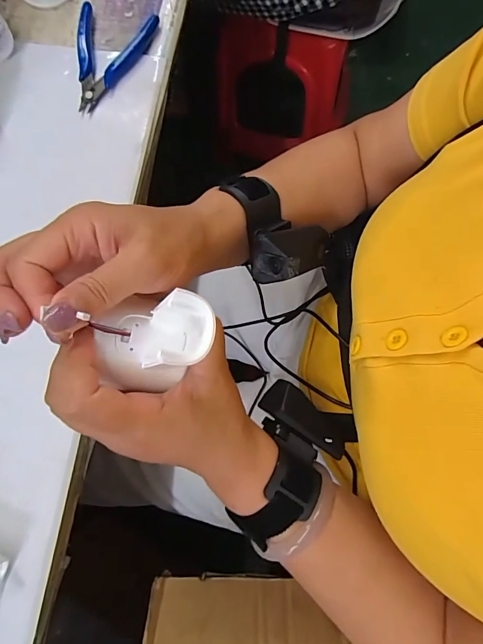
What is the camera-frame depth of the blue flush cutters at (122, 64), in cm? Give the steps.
Edges: (89, 1), (89, 113)
Real size across the view ~ 11.0 cm
Size in pixels = 113 - 1 = 112 px
Focal length ~ 380 px
Distance from the camera = focal length * real size / size in pixels = 380 * 11.0 / 112 = 37.3 cm
